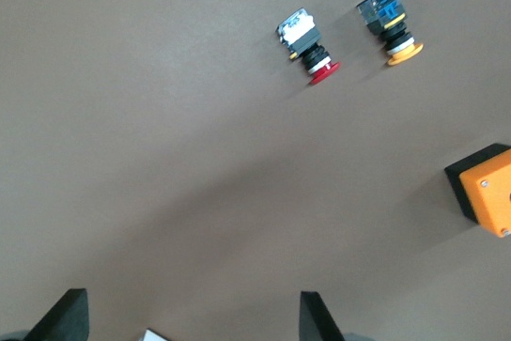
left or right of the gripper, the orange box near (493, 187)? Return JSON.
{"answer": "right"}
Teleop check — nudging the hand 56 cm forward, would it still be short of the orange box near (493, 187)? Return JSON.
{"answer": false}
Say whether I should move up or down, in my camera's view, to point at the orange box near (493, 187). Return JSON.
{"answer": "up"}
